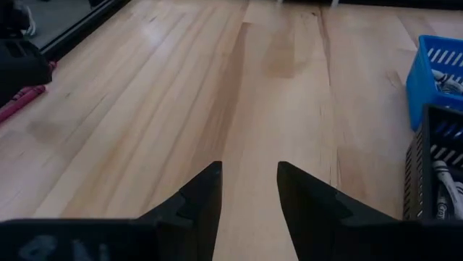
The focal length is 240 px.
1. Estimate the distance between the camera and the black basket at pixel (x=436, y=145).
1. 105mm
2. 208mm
2. 208mm
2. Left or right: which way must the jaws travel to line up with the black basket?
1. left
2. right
2. right
